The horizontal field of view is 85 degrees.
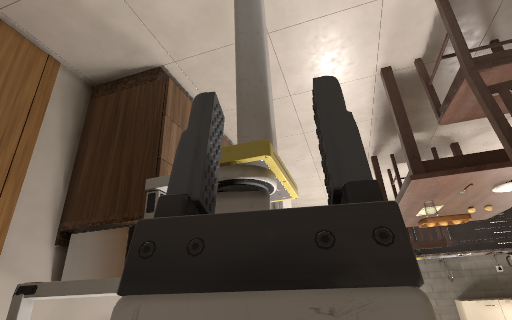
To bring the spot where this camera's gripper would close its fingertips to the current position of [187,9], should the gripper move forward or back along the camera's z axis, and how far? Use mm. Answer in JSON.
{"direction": "forward", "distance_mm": 1187}

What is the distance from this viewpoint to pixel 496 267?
14.074ft

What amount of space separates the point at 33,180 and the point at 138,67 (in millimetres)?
799

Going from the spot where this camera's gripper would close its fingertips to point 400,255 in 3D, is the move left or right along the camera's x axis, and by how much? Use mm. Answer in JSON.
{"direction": "right", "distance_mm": 27}

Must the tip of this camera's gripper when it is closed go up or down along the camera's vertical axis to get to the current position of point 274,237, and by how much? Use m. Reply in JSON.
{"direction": "down", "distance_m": 0.047}

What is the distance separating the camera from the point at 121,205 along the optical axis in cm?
132.9

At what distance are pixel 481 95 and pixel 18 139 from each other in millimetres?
1975

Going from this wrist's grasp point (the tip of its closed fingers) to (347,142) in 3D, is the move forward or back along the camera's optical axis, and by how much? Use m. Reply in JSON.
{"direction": "back", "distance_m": 0.035}

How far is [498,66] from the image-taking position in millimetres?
1107

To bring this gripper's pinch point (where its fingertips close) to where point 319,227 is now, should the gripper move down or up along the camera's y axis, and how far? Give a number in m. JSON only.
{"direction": "down", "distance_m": 0.044}

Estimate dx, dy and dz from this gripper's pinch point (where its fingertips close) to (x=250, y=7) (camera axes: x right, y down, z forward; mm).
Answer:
(-21, -424, 700)

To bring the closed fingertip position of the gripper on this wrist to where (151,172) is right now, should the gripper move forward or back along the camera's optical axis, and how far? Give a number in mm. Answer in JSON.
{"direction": "forward", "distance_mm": 1221}

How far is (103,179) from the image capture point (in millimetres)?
1431

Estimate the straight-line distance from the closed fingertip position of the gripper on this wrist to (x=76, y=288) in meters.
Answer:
0.625

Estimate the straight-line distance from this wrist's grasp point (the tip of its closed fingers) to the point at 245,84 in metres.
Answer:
0.615

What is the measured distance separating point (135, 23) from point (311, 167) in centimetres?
229.1

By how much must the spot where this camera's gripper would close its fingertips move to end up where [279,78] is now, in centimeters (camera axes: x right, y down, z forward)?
(14.5, -49.1, 165.4)

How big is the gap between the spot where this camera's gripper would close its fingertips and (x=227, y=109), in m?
1.975

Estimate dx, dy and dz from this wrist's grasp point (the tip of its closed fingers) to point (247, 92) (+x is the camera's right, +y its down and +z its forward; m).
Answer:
(-0.026, -0.143, 0.579)

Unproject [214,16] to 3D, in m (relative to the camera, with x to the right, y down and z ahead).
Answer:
(-0.201, -0.695, 1.355)
